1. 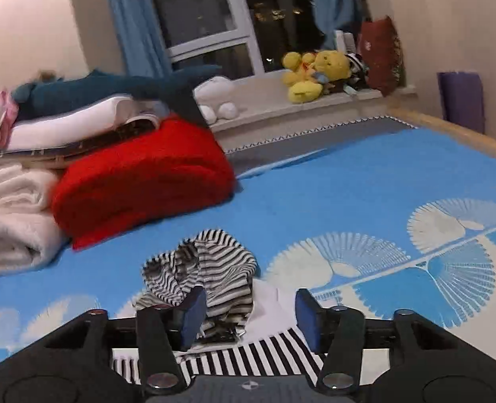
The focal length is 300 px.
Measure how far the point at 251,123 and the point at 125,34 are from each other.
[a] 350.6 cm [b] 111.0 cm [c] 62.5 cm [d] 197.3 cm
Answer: [b]
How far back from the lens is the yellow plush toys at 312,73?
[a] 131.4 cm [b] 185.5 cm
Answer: [a]
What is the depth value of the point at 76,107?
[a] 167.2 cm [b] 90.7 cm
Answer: [b]
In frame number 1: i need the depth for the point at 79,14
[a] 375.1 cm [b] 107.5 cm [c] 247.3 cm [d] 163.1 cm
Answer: [b]
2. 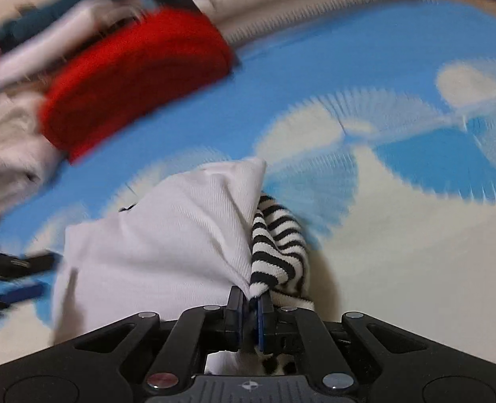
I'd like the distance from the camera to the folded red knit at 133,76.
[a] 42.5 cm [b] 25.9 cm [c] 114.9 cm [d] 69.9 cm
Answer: [d]
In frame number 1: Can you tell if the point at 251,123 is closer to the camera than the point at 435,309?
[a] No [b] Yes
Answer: [a]
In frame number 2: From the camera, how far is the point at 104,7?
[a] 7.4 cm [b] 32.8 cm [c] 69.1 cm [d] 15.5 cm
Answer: [c]
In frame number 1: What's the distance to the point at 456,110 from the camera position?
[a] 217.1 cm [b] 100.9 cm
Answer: [b]
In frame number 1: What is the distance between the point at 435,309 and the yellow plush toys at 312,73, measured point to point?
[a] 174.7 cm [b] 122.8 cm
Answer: [b]
